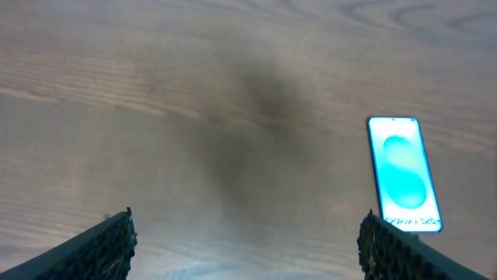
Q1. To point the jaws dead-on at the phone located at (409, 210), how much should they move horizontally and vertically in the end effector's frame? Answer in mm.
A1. In the gripper frame, pointing the fingers straight at the phone located at (409, 210) calls for a shift of 205 millimeters right and 151 millimeters down.

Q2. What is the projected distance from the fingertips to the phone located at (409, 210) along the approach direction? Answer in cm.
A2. Close to 18.0 centimeters.

